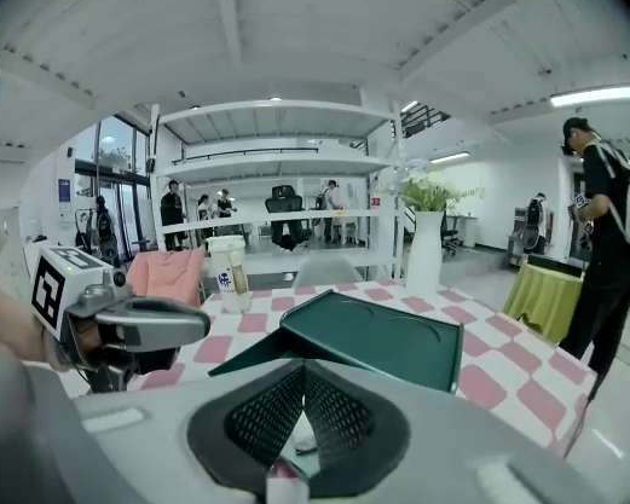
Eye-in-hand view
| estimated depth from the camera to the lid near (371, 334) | 23.5 cm |
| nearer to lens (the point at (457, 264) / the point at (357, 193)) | the point at (457, 264) |
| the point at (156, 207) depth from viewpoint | 108.6 cm |
